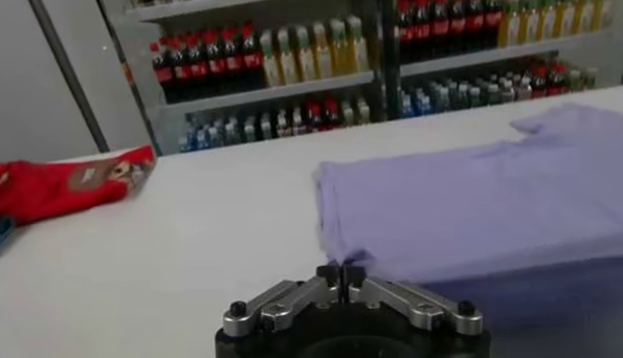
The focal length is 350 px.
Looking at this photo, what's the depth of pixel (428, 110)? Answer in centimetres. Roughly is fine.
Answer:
148 cm
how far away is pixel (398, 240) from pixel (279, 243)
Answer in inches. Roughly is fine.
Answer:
5 in
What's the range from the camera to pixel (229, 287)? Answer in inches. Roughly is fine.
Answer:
14 in
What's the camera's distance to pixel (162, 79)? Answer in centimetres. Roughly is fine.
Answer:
139 cm
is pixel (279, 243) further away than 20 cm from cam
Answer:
yes
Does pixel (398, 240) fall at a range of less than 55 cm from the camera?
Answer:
yes
